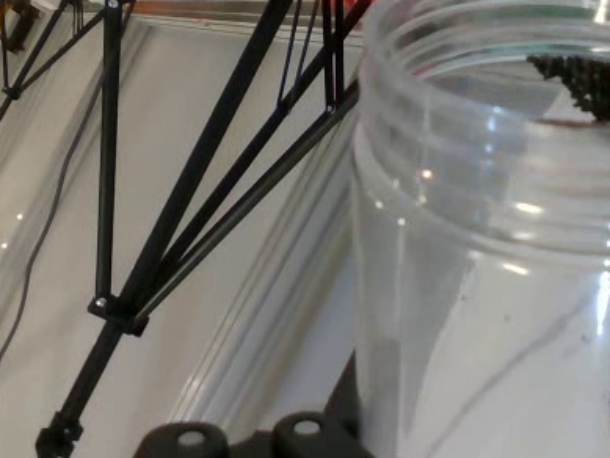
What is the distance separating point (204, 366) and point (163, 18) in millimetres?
1439

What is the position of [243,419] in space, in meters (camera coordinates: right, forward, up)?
(-0.073, 1.138, -0.228)

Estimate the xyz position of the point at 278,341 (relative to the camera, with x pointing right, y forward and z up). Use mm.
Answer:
(-32, 1137, -134)

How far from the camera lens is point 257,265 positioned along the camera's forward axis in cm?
115.2

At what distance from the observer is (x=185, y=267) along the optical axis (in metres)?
0.93

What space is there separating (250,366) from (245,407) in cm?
4.9

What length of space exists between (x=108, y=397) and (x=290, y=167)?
2.976 ft

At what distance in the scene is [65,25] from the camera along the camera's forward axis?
3.47m

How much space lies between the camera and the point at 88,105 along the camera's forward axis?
2913 mm

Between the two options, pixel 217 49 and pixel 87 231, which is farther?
pixel 87 231

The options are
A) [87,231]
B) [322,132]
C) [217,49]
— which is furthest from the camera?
[87,231]

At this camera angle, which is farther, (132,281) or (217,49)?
(217,49)

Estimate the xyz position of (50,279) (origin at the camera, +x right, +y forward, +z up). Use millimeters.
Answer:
(-671, 2536, -135)

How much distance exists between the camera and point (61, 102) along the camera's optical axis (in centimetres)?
336.1

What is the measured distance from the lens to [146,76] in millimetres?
2532

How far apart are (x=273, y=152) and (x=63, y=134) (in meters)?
1.82

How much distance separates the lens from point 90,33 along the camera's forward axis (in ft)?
11.06

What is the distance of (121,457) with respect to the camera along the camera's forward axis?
4.888ft

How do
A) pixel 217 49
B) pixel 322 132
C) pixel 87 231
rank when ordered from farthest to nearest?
pixel 87 231 > pixel 217 49 > pixel 322 132

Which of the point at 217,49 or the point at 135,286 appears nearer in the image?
the point at 135,286

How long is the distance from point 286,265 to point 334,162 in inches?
5.50

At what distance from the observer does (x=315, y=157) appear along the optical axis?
46.17 inches

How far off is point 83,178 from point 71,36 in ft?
2.99
